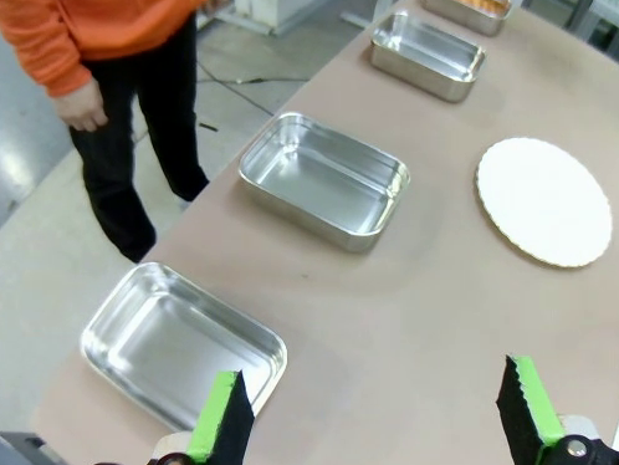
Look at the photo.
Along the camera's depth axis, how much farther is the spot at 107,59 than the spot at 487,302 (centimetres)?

about 24.3 cm

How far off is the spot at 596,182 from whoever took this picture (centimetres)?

about 63.4 cm

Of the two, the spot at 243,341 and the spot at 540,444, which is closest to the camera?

the spot at 540,444

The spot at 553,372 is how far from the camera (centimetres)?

about 46.6 cm

